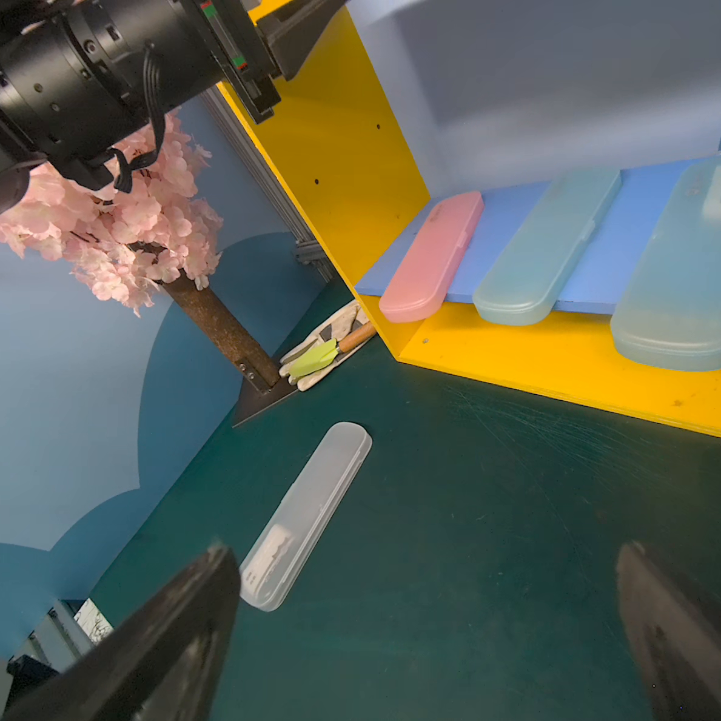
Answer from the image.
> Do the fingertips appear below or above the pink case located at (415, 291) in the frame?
Below.
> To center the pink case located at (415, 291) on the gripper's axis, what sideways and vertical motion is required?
Left 0.7 centimeters; down 6.5 centimeters.
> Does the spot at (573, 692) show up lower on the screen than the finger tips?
Yes.
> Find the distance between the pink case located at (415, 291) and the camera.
Approx. 44.3 centimeters.
